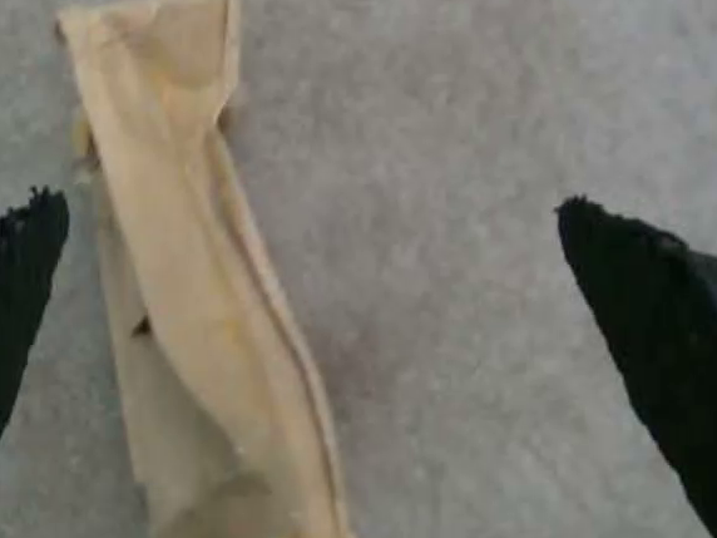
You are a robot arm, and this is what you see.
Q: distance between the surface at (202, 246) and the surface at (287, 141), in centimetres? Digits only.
10
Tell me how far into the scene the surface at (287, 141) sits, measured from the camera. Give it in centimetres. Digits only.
28
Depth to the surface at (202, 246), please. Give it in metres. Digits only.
0.19
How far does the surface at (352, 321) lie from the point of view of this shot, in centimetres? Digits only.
27
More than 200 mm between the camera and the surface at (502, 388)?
Yes
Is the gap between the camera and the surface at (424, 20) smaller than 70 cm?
Yes
